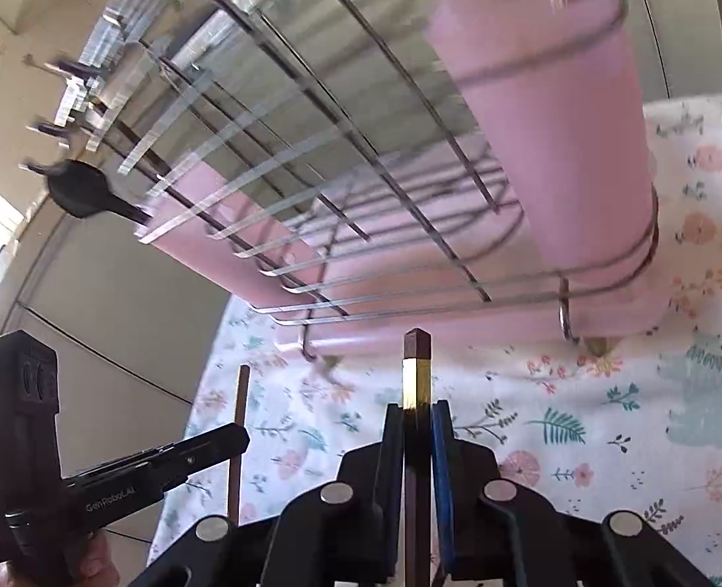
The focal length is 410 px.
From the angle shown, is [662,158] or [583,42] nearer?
[583,42]

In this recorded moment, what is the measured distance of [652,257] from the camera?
144 millimetres

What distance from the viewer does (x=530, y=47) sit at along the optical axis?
0.078 meters

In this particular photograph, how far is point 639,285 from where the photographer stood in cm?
14.9

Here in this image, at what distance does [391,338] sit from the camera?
0.770 feet

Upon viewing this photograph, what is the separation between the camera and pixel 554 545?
0.056 metres

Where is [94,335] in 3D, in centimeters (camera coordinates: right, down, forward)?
(-59.1, 8.0, 74.6)

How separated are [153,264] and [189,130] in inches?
16.26

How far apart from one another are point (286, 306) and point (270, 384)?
9.1 cm

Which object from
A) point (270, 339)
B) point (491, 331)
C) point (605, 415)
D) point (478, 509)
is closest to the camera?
point (478, 509)

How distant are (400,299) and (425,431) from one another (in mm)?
129

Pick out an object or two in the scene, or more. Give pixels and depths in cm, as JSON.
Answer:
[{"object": "cup", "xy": [560, 130], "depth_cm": 9.8}, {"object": "black ladle", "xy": [84, 190], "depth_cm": 21.6}, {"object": "dark brown chopstick", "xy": [415, 370], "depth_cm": 12.3}]

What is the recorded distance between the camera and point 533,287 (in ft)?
0.599

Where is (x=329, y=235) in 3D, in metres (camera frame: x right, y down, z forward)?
(-0.025, -0.045, 0.313)

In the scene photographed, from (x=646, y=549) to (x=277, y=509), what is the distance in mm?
256

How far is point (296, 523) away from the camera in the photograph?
2.71 inches

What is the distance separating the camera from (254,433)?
12.28 inches
